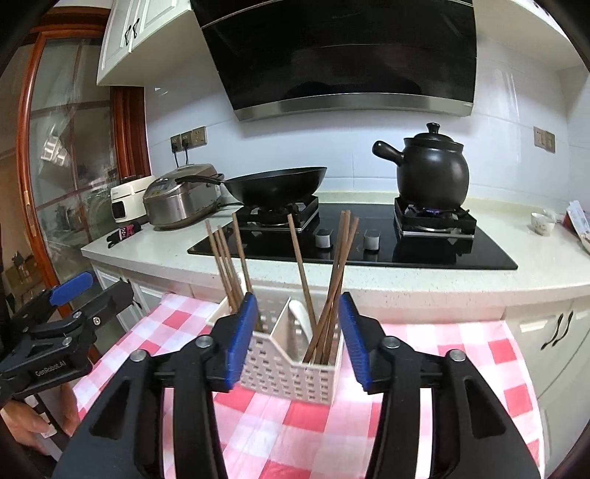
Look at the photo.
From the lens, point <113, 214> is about 85.7 cm away.
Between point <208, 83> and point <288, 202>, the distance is 81.3 cm.
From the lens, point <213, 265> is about 47.1 cm away.
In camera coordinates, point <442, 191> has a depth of 45.3 cm.
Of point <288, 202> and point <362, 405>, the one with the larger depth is point <288, 202>.
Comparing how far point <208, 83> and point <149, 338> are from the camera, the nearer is point <149, 338>.
